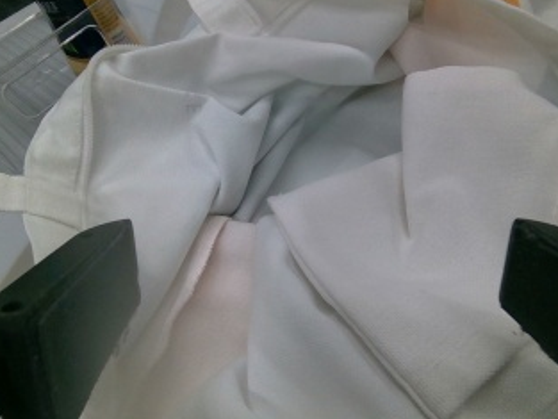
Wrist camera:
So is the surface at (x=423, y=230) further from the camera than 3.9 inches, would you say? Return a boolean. true
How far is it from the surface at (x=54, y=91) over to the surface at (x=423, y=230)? 14.3 inches
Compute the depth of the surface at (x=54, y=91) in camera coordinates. 14.5 inches
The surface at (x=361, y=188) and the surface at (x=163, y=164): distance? 4.0 inches
